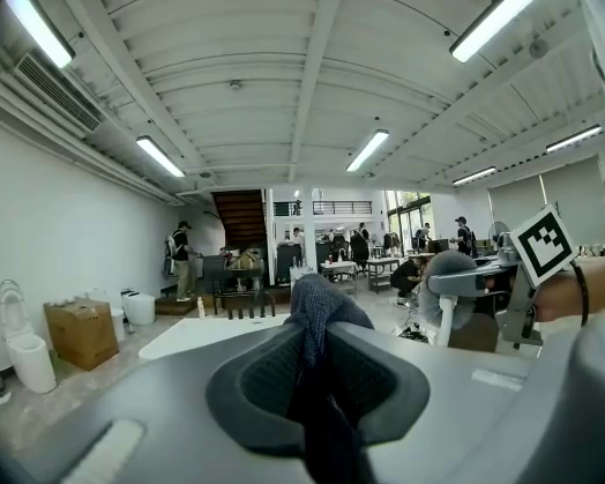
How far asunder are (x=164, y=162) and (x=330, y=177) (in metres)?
3.268

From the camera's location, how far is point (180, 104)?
1.440 meters

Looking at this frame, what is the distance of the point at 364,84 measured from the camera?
143.6 cm

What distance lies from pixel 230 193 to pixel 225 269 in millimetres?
1930

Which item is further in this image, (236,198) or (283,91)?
(236,198)

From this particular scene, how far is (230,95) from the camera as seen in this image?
1.494m

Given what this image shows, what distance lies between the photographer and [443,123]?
5.918ft

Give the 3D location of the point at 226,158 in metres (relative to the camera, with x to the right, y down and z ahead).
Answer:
(-1.360, -1.464, 2.801)

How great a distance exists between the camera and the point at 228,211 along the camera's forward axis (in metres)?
4.295

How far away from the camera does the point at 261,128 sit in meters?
2.159

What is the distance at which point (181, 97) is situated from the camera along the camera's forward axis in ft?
4.429

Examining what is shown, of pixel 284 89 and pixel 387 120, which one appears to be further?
pixel 387 120

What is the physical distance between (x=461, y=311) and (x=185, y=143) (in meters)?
3.069

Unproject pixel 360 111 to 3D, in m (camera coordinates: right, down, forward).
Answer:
(0.746, -1.723, 1.877)

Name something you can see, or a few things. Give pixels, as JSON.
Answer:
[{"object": "cloth", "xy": [318, 303]}]

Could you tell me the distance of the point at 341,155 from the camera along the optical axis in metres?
3.053

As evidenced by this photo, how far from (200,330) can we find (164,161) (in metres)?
2.194

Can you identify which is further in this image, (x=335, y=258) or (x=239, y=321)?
(x=335, y=258)
